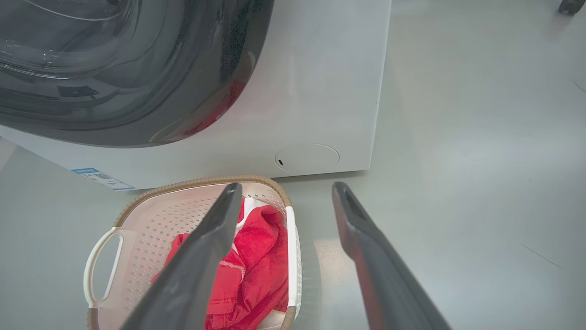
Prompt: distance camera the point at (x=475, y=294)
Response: 31.9 centimeters.

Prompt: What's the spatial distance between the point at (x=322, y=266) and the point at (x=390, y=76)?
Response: 48.5 centimeters.

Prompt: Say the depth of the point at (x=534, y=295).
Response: 29.9 centimeters.

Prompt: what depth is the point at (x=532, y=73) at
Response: 49.5 centimeters.

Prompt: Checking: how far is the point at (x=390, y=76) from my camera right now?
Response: 59.3 centimeters.

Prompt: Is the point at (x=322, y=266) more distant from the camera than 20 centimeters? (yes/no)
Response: Yes.

